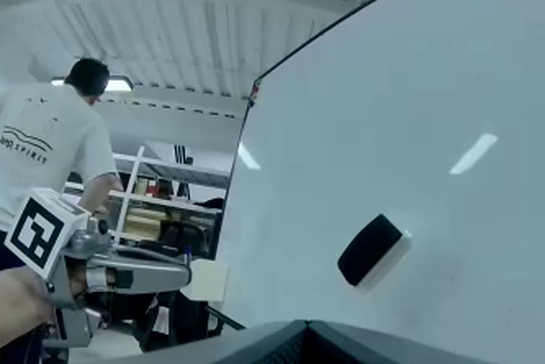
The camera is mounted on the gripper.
is the eraser over 10 centimetres wide
Answer:
Nope
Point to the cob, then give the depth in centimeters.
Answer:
Cob not found
